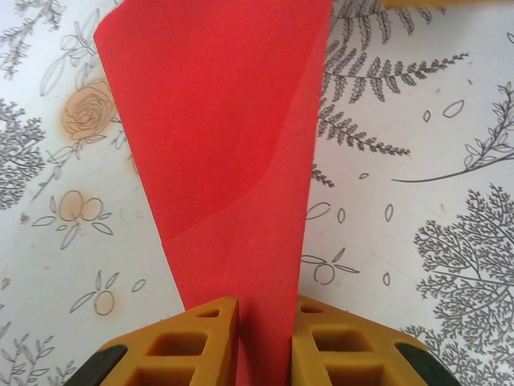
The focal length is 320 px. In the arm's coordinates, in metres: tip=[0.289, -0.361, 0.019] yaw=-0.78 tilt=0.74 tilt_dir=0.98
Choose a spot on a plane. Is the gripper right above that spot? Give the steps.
Plane: pixel (233, 145)
Where the gripper would land: (260, 311)
Error right in the picture ~ -0.009 m
Error up in the picture ~ 0.054 m
Picture right, in the arm's axes = (cos(yaw), sin(yaw)) = (cos(-0.78), sin(-0.78)) = (0.711, -0.703)
Picture up, in the arm's axes = (-sin(yaw), cos(yaw)) = (0.703, 0.711)
Move = error right * picture right + error up * picture up = -0.009 * (0.711, -0.703) + 0.054 * (0.703, 0.711) = (0.032, 0.045) m
Goal = tip + move = (0.289, -0.361) + (0.032, 0.045) = (0.321, -0.316) m
Length of the move = sqrt(0.032**2 + 0.045**2) = 0.055 m
Lined up (within 0.02 m)? 0.055 >= 0.02, so no
